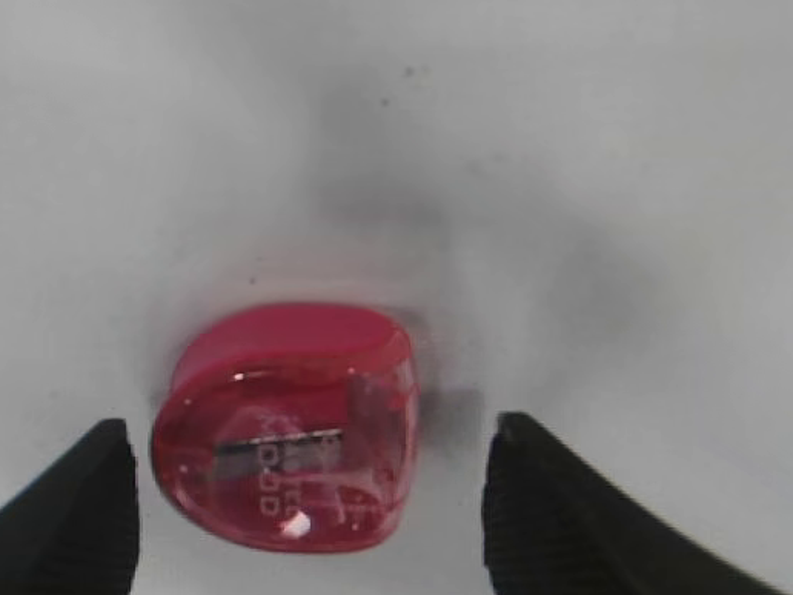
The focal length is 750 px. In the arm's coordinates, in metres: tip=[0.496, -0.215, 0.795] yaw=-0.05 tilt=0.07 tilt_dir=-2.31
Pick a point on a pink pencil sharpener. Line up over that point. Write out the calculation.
Pink pencil sharpener: pixel (282, 428)
Spot straight below the gripper: (305, 438)
Gap right in the image ≈ -0.003 m
Gap up in the image ≈ 0.008 m
Image right, in the arm's axes = (cos(yaw), sin(yaw)) = (cos(-0.05), sin(-0.05)) = (0.999, -0.050)
Image up, in the arm's axes = (-sin(yaw), cos(yaw)) = (0.050, 0.999)
Move = gap right × image right + gap up × image up = -0.003 × (0.999, -0.050) + 0.008 × (0.050, 0.999) = (-0.003, 0.008) m
Goal = tip + move = (0.496, -0.215) + (-0.003, 0.008) = (0.493, -0.207) m
Length of the move = √((-0.003)² + 0.008²) = 0.009 m
Already lined up (within 0.02 m)? 0.009 < 0.02, so yes
